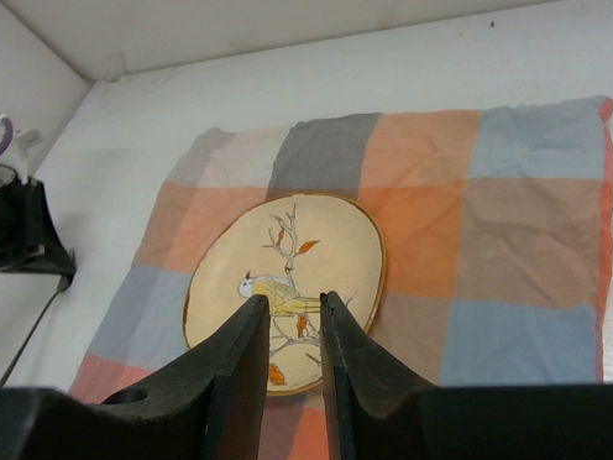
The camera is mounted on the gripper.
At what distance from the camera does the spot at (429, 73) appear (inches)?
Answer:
20.7
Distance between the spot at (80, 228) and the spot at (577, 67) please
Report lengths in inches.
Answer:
24.0
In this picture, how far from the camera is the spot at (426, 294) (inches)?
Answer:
15.0
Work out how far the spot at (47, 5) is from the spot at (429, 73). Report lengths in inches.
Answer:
24.1
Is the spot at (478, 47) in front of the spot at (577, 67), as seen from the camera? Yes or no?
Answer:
no
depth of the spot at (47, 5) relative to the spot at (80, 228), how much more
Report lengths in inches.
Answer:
4.2
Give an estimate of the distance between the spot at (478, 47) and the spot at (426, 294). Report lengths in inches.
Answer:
11.5
